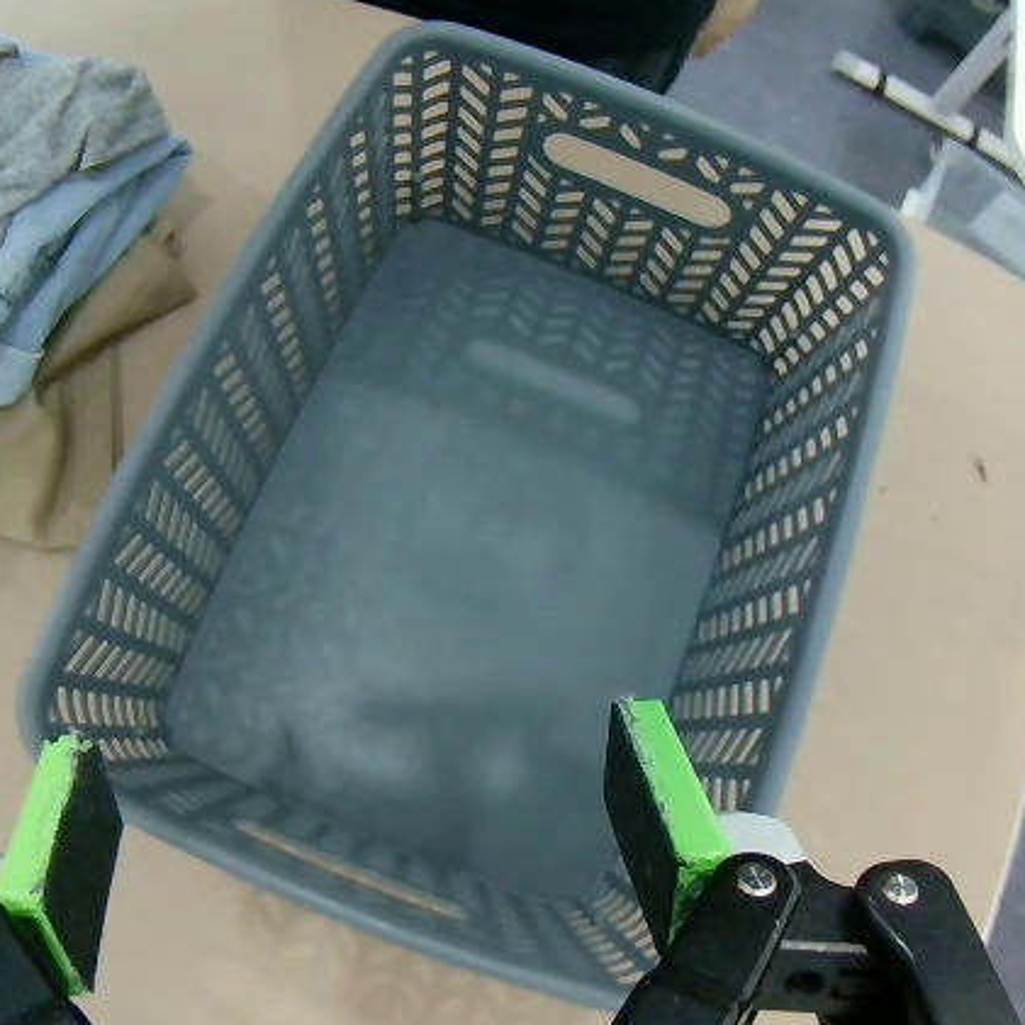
Operator: Please work out how wide the basket near 502,454 is. I need it in millimetres. No need to be exact. Leave out the unit.
Robot: 232
